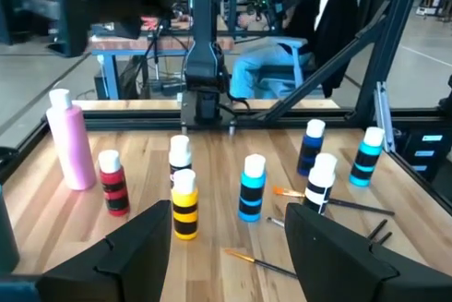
Horizontal move in the image needed to bring the tall pink squeeze bottle to the paintbrush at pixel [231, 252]: right.
Considering only the image's vertical axis, the way the paintbrush lies from the tall pink squeeze bottle is down.
